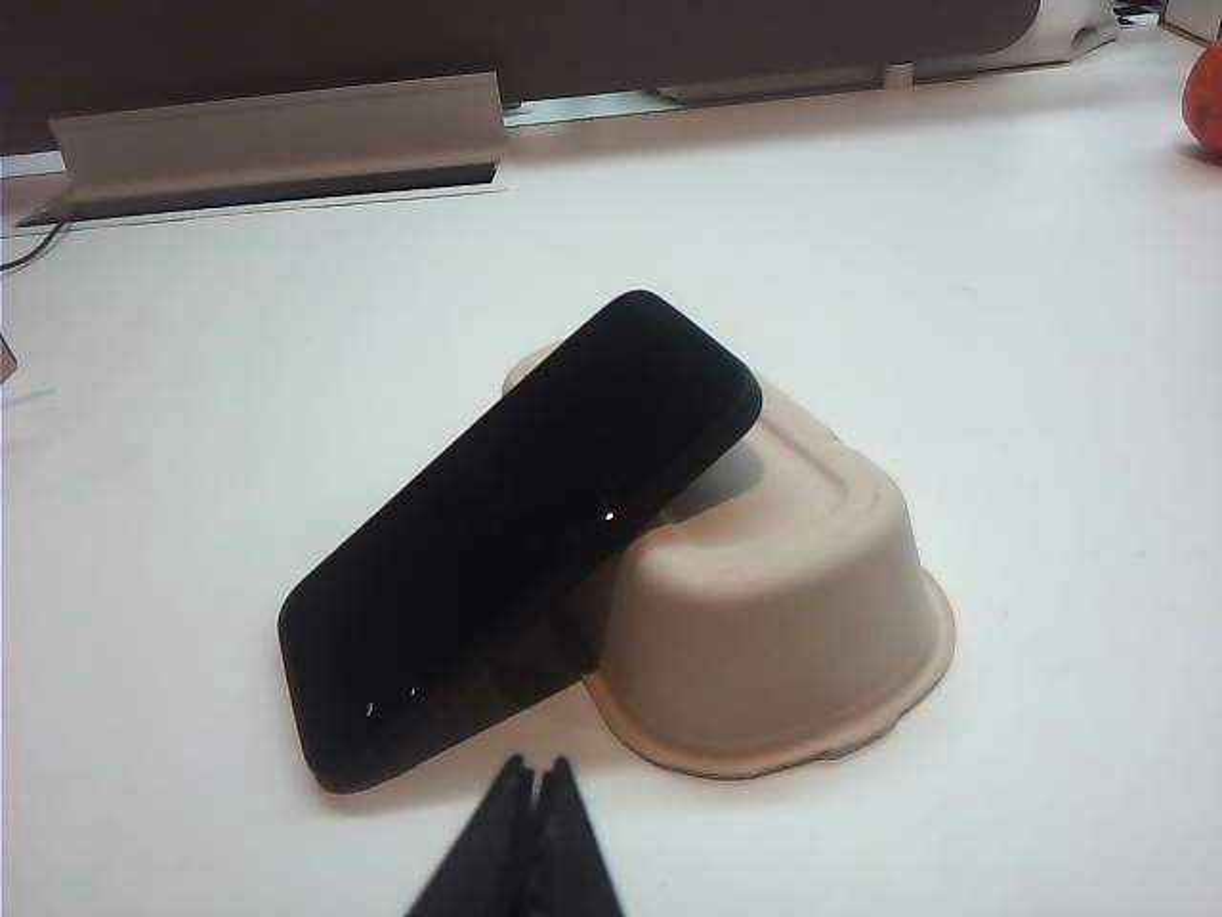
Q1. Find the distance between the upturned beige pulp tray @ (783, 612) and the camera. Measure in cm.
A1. around 22.2 cm

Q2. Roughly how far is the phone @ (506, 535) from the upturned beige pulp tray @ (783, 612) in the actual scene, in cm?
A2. around 8.0 cm

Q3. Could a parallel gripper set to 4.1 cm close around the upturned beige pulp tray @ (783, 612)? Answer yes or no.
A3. no

